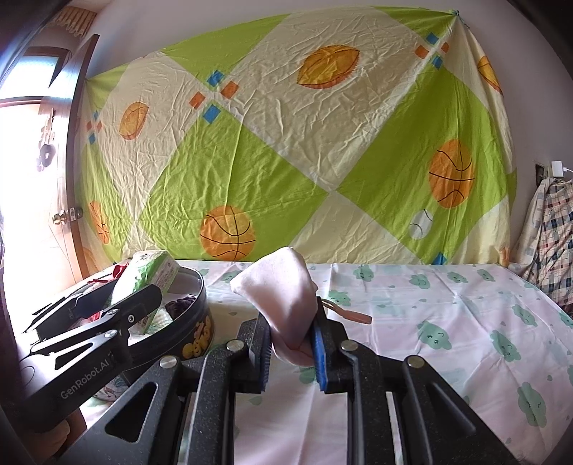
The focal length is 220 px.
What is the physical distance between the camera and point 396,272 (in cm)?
42.7

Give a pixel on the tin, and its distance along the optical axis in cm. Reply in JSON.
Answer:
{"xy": [193, 332], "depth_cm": 21.8}

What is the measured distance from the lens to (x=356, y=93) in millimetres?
362

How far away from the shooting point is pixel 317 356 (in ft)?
0.255

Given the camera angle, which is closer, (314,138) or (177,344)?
(177,344)

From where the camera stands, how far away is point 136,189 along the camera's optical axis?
51.6 centimetres

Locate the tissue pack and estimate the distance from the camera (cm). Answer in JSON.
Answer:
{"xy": [150, 275], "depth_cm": 14.2}

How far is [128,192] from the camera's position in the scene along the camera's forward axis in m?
0.524

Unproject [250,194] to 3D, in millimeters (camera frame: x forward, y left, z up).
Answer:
(466, 83, 114)

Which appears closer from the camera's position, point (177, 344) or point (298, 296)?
point (298, 296)

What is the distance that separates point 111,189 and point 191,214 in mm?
360

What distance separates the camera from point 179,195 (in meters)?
0.496

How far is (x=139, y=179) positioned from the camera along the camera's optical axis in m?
0.504

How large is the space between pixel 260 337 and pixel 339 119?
17.39 inches

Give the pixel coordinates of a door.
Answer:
(68,171)

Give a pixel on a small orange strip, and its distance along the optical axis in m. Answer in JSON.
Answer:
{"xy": [353, 315], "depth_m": 0.145}

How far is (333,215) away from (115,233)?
707 mm

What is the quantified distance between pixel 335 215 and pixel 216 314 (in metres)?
0.315

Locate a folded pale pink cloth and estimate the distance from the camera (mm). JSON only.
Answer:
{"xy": [286, 297], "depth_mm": 99}

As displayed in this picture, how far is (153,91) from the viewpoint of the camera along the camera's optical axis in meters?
0.419

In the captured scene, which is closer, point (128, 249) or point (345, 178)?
point (345, 178)

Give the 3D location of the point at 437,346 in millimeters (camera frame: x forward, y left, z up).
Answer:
(206, -183, -124)
